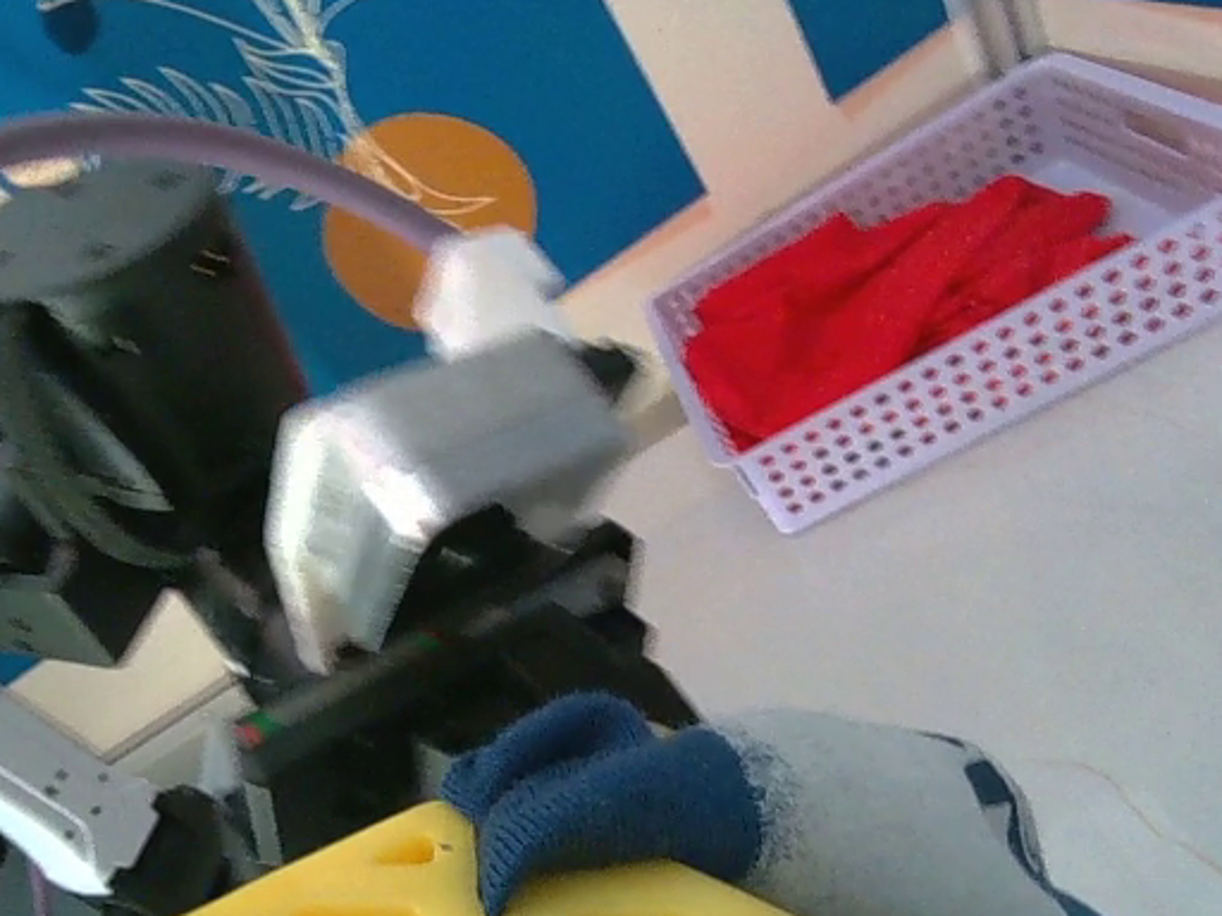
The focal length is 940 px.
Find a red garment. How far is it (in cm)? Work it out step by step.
Pixel: (831, 313)
Edges: (697, 382), (1050, 192)
Span in the image = sqrt((1050 - 697)^2 + (382 - 192)^2) = 401 px
Real span ≈ 28.3 cm
Depth = focal length * real span / span in the image = 940 * 28.3 / 401 = 66.3 cm
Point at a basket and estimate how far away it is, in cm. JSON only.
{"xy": [1075, 125], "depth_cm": 65.1}
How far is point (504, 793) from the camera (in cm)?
8.0
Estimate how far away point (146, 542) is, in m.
0.223
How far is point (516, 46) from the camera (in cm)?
64.4
